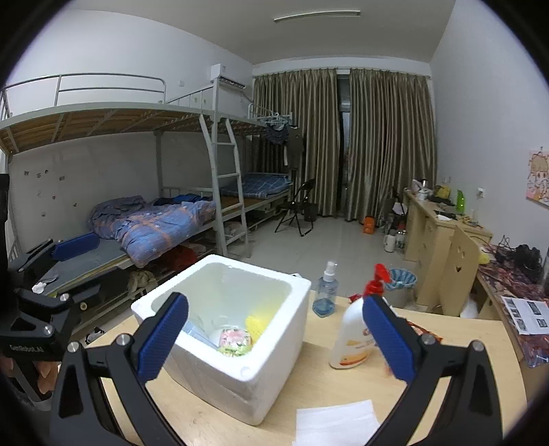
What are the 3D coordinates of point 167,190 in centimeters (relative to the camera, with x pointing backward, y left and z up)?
(-228.1, 129.8, 52.1)

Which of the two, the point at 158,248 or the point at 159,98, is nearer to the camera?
the point at 158,248

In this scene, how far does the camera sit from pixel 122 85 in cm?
138.4

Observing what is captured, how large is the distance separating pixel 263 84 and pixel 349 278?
366.3cm

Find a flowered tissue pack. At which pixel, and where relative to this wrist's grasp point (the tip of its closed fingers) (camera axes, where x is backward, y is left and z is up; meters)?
(235, 340), offset (-0.112, 0.051, -0.099)

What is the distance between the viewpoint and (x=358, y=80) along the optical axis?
2.559m

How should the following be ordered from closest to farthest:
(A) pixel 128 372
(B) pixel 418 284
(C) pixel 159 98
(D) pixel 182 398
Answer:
(A) pixel 128 372, (D) pixel 182 398, (B) pixel 418 284, (C) pixel 159 98

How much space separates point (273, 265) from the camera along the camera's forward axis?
6.757 ft

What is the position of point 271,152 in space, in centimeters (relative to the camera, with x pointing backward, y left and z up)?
(-364.5, 4.6, 147.8)

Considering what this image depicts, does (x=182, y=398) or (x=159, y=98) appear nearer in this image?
(x=182, y=398)

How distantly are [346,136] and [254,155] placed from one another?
1736mm

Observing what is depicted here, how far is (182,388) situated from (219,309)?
15.7 centimetres

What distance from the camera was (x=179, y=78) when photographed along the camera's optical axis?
2.013 metres

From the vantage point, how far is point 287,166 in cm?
327.4

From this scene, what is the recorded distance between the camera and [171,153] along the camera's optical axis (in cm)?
228.5

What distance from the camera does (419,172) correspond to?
2.629 meters

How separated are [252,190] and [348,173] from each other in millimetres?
1570

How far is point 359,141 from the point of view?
2.930 metres
